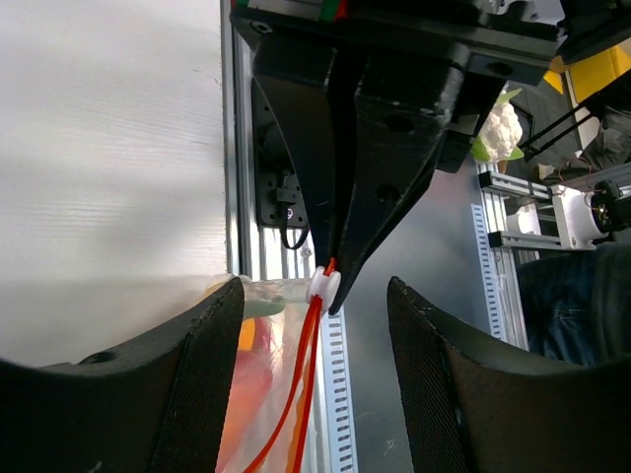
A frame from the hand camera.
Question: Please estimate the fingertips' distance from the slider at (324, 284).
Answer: ~0.3 inches

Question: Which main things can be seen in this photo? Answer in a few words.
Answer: black gripper, clear plastic bag with red seal lines, white slider, table, metal rails, power socket, white-and-green vegetable-like item

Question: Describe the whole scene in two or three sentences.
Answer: Black gripper fingers reach down to a small white slider on a clear plastic bag with red seal lines, and there are red and orange items inside the bag. A pale table surface fills the left side, with metal rails running beside it. In the background are a grey surface, a white-and-green item that looks like a vegetable, and some assorted equipment.

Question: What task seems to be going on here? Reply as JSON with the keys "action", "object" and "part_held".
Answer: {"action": "opening or closing", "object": "clear plastic zip bag", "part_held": "white slider"}

